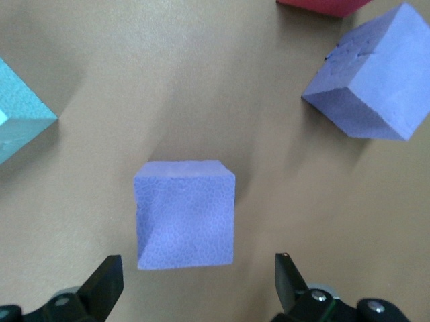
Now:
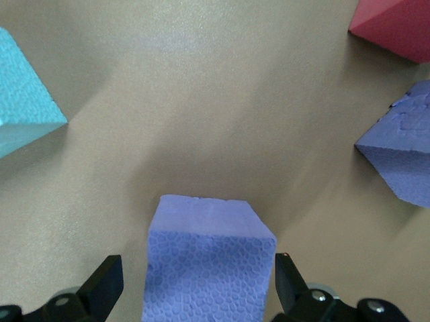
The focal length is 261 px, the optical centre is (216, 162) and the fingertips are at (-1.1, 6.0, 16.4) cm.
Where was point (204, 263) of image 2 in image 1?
[180, 199]
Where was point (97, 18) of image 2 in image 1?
[65, 28]
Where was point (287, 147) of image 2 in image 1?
[244, 108]
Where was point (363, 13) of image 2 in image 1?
out of view
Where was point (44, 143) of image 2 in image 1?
[42, 139]
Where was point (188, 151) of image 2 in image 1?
[161, 126]
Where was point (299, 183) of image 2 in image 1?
[260, 137]
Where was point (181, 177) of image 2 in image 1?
[160, 147]
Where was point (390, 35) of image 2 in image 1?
out of view
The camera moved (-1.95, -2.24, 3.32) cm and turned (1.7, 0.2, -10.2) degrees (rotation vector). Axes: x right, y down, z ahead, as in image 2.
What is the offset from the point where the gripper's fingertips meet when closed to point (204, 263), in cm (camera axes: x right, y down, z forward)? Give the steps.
Match in image 1: (180, 199)
Lens distortion: small
With the camera's turn undone = (180, 199) rotated by (-1.7, -0.2, 10.2) degrees = (172, 200)
Shift in y = 200 − 263 = -63 px
Pixels from centre = 200 − 162 = 38 px
Depth = (focal length × move down − pixels from centre × move ahead) ÷ shift = (261 × (-2.24) − 38 × 3.32) ÷ (-63) = (-584.64 − 126.16) ÷ (-63) = -710.8 ÷ (-63) = 11.3 cm
Right of the camera = (x − centre x) × depth ÷ focal length = (204 − 216) × 11.3 ÷ 261 = -0.5 cm
Down from the camera = (y − centre y) × depth ÷ focal length = (263 − 162) × 11.3 ÷ 261 = 4.4 cm
From the fingertips = (right, down, depth) − fingertips = (-0.5, 4.4, 11.3) − (-1.1, 6.0, 16.4) = (0.6, -1.6, -5.1) cm
Would the fingertips close on that exact spot? no
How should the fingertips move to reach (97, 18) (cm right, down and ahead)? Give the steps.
Match in image 1: (65, 28)
Lens distortion: small
With the camera's turn undone = (65, 28) rotated by (-1.7, -0.2, 10.2) degrees = (91, 13)
Shift in x = 91 − 97 = -6 px, too small to triangulate
Estimated depth ≈ 14.9 cm
Right of the camera = (x − centre x) × depth ÷ focal length = (97 − 216) × 14.9 ÷ 261 = -6.8 cm
Down from the camera = (y − centre y) × depth ÷ focal length = (18 − 162) × 14.9 ÷ 261 = -8.2 cm
From the fingertips = (right, down, depth) − fingertips = (-6.8, -8.2, 14.9) − (-1.1, 6.0, 16.4) = (-5.7, -14.2, -1.5) cm
Would the fingertips close on that exact spot? no
